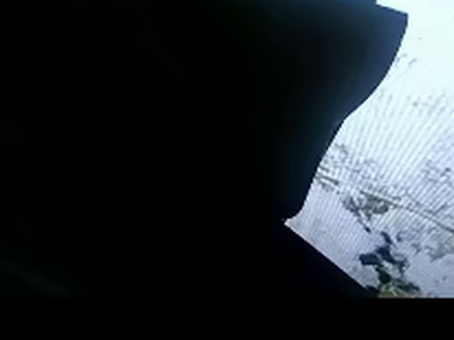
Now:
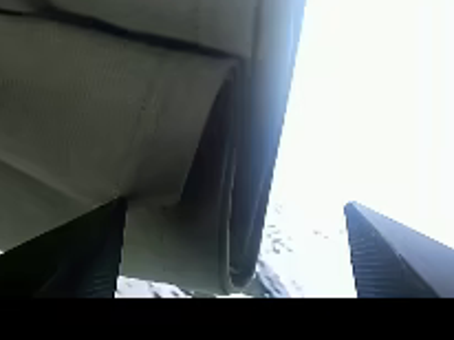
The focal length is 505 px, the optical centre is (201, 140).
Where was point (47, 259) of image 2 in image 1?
on the gripper
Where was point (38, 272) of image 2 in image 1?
on the gripper
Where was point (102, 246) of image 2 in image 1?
on the gripper
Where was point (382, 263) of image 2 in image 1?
on the gripper
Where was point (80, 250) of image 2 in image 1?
on the gripper
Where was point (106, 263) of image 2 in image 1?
on the gripper
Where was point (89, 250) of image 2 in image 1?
on the gripper
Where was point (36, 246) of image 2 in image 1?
on the gripper
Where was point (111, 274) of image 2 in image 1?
on the gripper
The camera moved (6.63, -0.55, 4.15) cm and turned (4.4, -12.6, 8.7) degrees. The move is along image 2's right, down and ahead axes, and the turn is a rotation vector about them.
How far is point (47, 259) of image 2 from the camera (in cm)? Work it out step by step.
Same point in image 1: it moves with the camera, so can't triangulate
Estimated depth ≈ 11.5 cm
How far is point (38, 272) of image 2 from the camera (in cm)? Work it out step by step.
Same point in image 1: it moves with the camera, so can't triangulate
Estimated depth ≈ 10.9 cm
